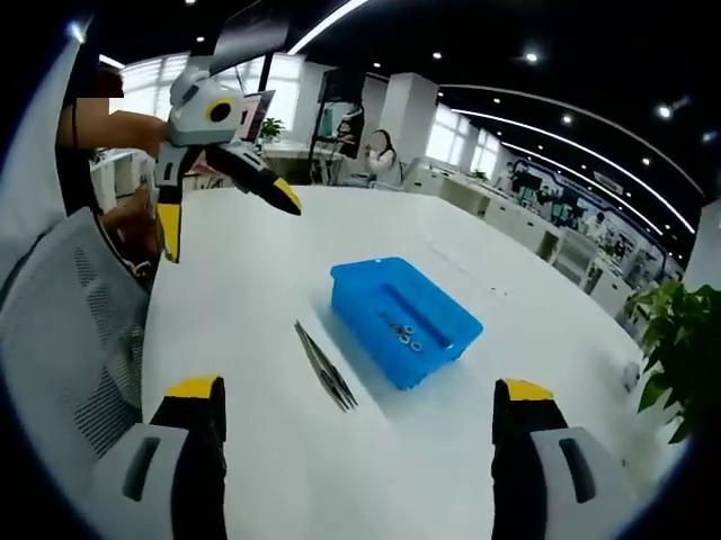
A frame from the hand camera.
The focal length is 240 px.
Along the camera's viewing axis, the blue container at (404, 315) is 32.6 cm out.
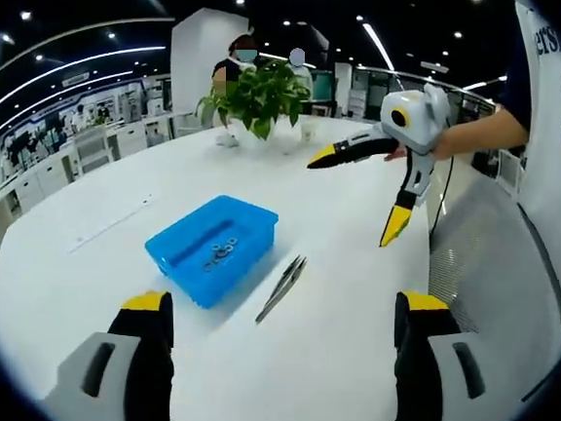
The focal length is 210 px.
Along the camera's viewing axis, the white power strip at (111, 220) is 35.6 cm out.
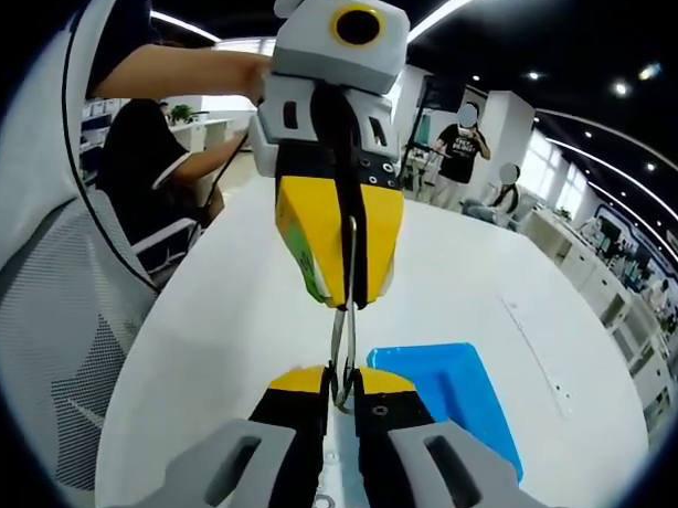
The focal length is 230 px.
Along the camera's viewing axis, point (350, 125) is 11.1 cm out.
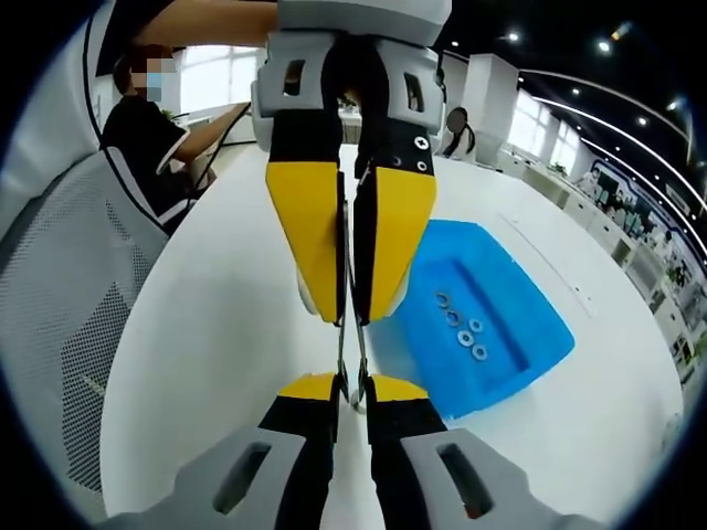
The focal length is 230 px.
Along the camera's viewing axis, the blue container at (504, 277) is 19.6 cm out.
